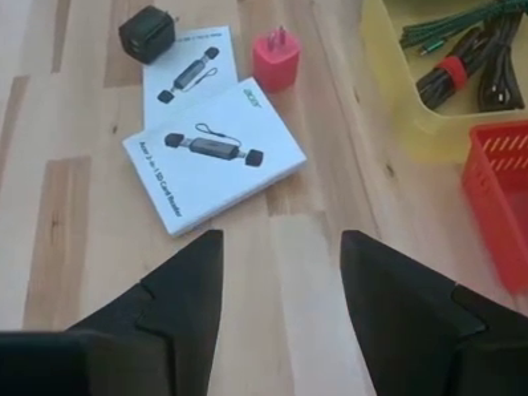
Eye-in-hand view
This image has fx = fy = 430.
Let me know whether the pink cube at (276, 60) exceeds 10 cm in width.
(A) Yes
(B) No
(B) No
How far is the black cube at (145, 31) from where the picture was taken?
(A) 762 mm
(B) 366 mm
(B) 366 mm
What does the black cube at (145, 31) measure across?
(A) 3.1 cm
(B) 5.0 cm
(B) 5.0 cm
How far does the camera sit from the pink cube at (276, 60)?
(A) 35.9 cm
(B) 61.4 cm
(A) 35.9 cm
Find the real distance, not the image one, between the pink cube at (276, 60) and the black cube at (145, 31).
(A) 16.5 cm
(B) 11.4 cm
(B) 11.4 cm
